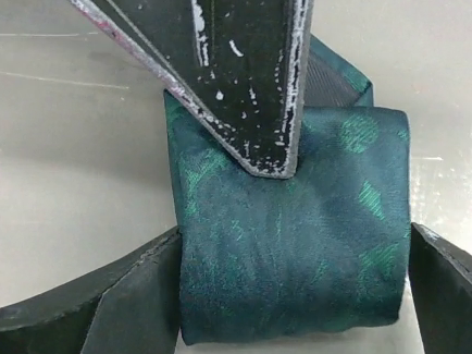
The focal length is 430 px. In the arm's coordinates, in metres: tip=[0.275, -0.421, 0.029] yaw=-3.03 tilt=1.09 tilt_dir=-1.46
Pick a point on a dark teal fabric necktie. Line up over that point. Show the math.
Dark teal fabric necktie: at (302, 254)
Going straight down, the gripper lands at: (297, 236)
Offset right in the picture ~ 0.002 m
Offset up in the picture ~ -0.008 m
Picture right, in the arm's axes = (cos(yaw), sin(yaw)) = (cos(-3.03), sin(-3.03)) = (-0.994, -0.111)
Picture up, in the arm's axes = (-sin(yaw), cos(yaw)) = (0.111, -0.994)
Move = offset right * picture right + offset up * picture up = 0.002 * (-0.994, -0.111) + (-0.008) * (0.111, -0.994) = (-0.003, 0.008) m
New position = tip + move = (0.275, -0.421) + (-0.003, 0.008) = (0.272, -0.413) m
Distance to move = sqrt((-0.003)**2 + 0.008**2) = 0.009 m
Lined up already (within 0.02 m)? 0.009 < 0.02, so yes
